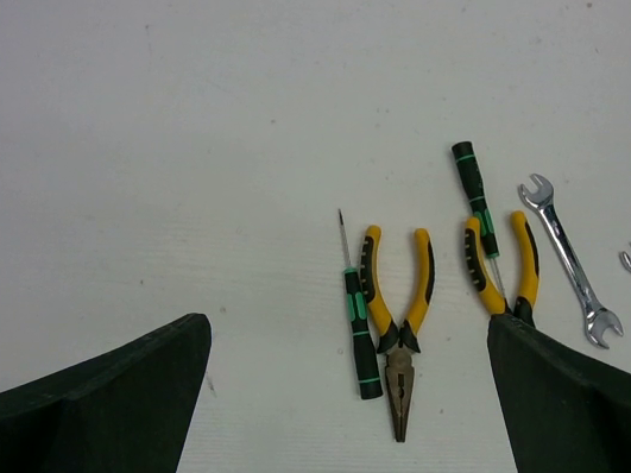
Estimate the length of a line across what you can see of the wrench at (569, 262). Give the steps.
Actual size ≈ 12.8 cm
Opposite edges: (535, 192), (604, 332)
Size in the image = √((604 - 535)² + (332 - 192)²) = 156 px
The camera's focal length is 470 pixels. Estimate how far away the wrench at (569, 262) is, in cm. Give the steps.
Distance = focal length × actual size / size in the image = 470 × 12.8 / 156 = 38.6 cm
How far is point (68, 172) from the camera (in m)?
0.34
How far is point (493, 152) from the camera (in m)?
0.39
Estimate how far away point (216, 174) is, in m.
0.35
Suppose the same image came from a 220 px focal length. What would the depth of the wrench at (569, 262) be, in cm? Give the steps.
Distance = focal length × actual size / size in the image = 220 × 12.8 / 156 = 18.1 cm
